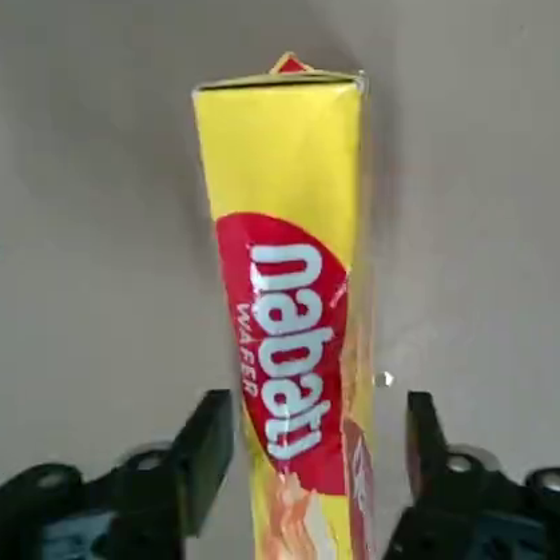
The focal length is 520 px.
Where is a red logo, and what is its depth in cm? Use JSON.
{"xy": [285, 280], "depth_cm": 11.6}
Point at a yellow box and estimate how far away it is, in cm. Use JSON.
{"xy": [280, 132], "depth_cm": 10.7}
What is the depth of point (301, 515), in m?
0.13
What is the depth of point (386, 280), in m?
0.22
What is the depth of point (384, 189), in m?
0.21
